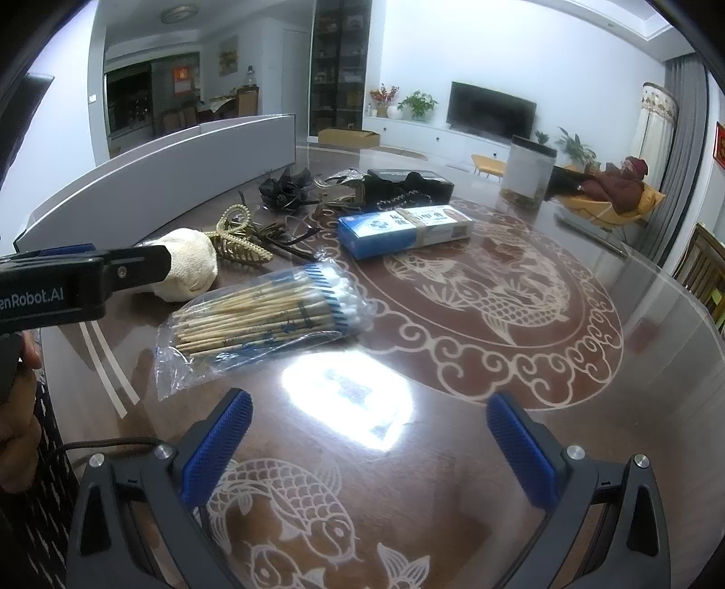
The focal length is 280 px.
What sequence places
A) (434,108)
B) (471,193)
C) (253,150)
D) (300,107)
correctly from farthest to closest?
(300,107)
(434,108)
(471,193)
(253,150)

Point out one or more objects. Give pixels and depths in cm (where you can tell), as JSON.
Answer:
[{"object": "blue box", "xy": [403, 229], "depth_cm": 22.9}, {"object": "black box", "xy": [410, 184], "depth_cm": 27.3}, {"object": "swab bag", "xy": [268, 317], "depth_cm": 15.4}, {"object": "clear jar", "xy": [528, 175]}]

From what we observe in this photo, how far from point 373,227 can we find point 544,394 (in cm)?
18.2

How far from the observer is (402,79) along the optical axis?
87.86 inches

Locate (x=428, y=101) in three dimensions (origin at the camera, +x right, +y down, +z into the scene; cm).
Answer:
(64.2, -219.6, 226.6)

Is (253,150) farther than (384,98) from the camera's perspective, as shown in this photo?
No

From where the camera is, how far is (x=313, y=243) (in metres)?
0.248

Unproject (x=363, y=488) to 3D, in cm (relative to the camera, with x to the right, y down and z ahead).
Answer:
(-0.2, 7.9, 10.7)

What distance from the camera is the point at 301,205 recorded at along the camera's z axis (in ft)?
1.015

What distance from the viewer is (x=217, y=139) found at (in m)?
0.288

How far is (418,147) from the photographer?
8.348ft

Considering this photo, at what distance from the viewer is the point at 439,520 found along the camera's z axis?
0.312 ft

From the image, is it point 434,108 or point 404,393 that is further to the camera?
point 434,108

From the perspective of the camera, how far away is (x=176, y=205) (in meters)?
0.282

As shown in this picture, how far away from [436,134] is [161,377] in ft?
9.908

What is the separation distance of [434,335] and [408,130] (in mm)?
3024

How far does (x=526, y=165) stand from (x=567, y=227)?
12.5 cm

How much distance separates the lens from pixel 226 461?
77 mm
